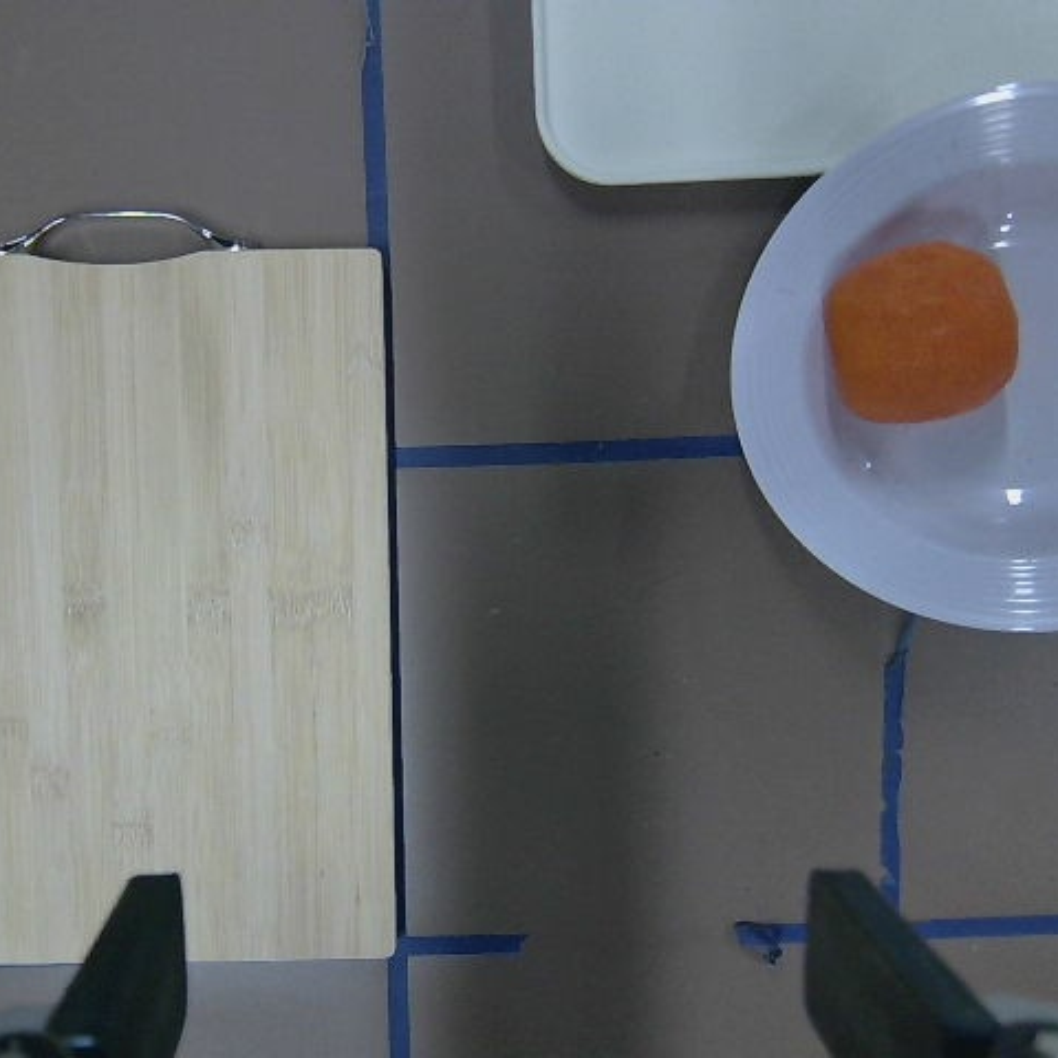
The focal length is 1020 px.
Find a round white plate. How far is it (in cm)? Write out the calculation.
Location: (966, 519)
Edges: (919, 117), (919, 611)
Size in pixels = 611 - 117 = 494 px
Real size ≈ 21.2 cm
Depth = focal length · real size / size in pixels = 1020 · 21.2 / 494 = 43.8 cm
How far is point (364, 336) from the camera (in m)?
0.465
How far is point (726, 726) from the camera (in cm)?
48.5
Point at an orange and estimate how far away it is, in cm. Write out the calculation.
Location: (922, 318)
Edges: (832, 350), (1016, 313)
Size in pixels = √((1016 - 832)² + (350 - 313)²) = 188 px
Real size ≈ 7.6 cm
Depth = focal length · real size / size in pixels = 1020 · 7.6 / 188 = 41.2 cm
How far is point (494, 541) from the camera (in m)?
0.479
